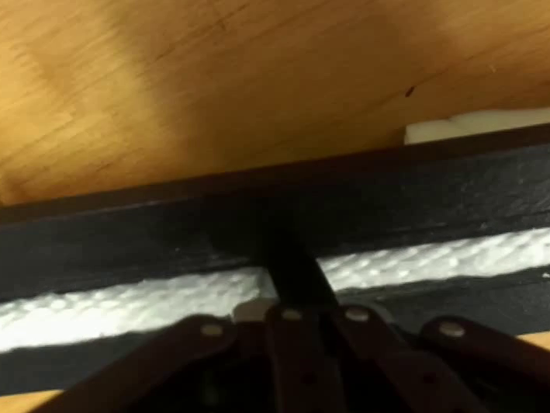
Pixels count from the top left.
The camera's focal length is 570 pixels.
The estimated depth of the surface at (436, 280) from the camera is 7.2 inches.
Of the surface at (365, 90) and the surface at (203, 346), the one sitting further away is the surface at (365, 90).
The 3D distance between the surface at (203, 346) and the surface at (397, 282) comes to 3.4 inches.
